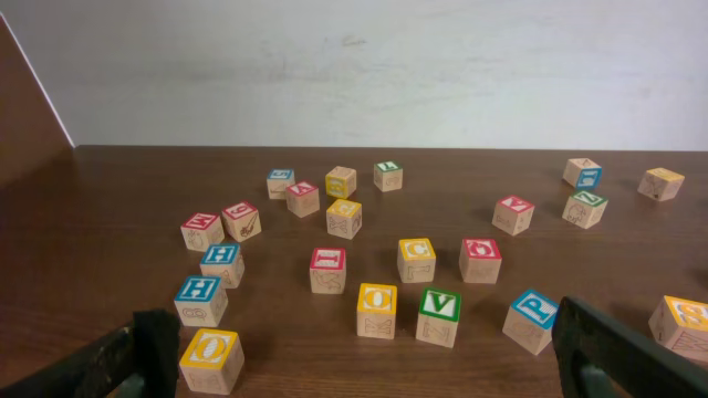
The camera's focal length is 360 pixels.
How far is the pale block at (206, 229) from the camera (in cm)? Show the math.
Actual size ≈ 4.0 cm
Endpoints: (183, 237), (221, 225)
Apparent size = √((221 - 183)² + (237 - 225)²) = 40 px
Depth = focal length × actual size / apparent size = 360 × 4.0 / 40 = 36.0 cm
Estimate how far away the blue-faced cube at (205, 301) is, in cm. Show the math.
Actual size ≈ 4.1 cm
Endpoints: (175, 301), (227, 301)
Apparent size = 227 - 175 = 52 px
Depth = focal length × actual size / apparent size = 360 × 4.1 / 52 = 28.4 cm
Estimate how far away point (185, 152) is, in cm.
62.1
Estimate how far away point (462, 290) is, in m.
0.332
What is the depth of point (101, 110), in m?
0.626
